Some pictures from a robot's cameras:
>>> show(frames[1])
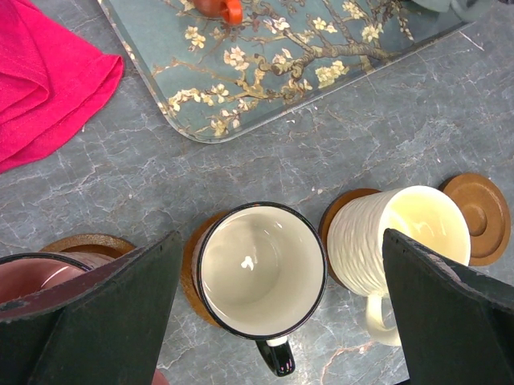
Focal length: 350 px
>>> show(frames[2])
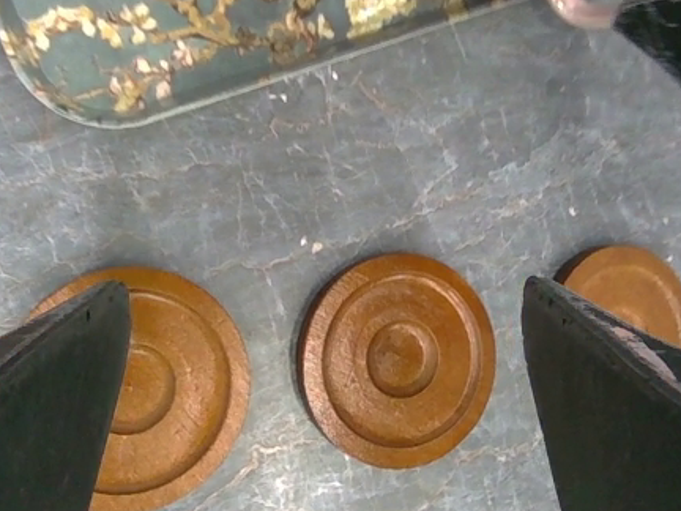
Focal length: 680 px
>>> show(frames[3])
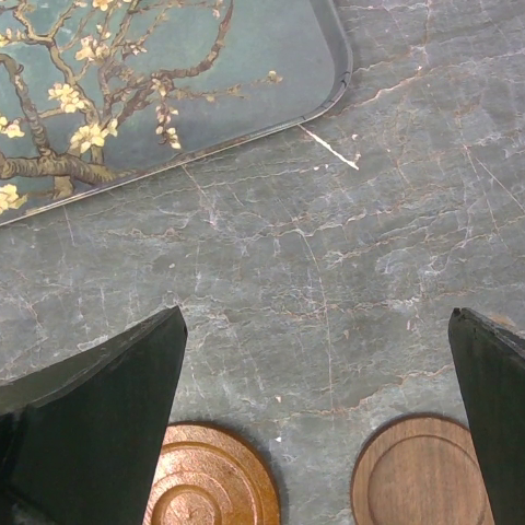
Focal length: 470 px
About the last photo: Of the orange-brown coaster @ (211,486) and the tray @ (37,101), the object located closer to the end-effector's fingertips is the orange-brown coaster.
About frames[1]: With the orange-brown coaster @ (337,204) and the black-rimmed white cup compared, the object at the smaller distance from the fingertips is the black-rimmed white cup.
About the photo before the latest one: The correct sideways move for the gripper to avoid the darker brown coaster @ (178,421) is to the right.
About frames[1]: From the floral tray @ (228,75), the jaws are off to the right as seen in the photo.
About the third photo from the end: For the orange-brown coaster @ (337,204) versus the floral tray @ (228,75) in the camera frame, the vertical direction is down.
